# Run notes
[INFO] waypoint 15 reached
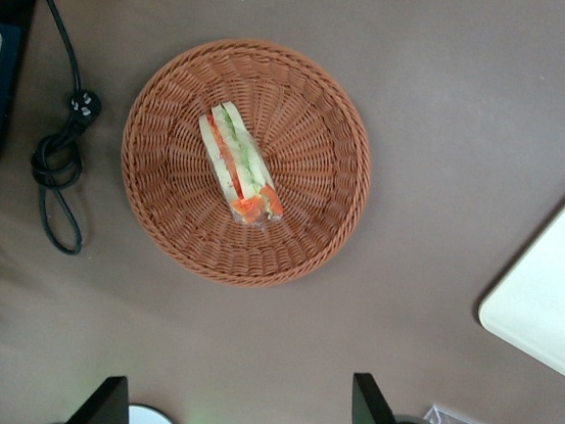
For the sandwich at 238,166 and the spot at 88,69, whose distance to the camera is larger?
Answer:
the spot at 88,69
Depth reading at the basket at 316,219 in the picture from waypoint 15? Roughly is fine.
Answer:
roughly 0.52 m
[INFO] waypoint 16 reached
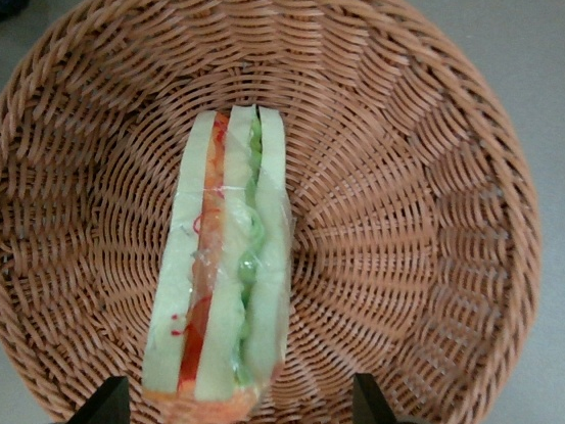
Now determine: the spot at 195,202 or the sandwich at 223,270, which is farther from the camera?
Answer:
the spot at 195,202
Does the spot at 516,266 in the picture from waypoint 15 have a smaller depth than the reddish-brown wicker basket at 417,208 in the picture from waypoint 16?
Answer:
no
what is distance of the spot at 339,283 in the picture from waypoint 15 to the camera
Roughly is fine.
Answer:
roughly 0.56 m
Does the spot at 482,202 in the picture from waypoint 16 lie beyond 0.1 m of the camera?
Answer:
yes
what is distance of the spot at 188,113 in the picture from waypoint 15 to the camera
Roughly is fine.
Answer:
roughly 0.50 m
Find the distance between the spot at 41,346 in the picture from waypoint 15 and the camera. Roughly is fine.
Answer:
roughly 0.63 m
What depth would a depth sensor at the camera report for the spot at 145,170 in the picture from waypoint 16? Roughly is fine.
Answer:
roughly 0.24 m
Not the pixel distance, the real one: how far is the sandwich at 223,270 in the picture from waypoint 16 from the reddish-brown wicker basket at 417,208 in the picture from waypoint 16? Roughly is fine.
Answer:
roughly 0.12 m
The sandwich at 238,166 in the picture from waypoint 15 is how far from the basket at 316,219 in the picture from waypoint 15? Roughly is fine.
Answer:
roughly 0.15 m
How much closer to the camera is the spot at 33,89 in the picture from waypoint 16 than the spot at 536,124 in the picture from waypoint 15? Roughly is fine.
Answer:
0.29 m
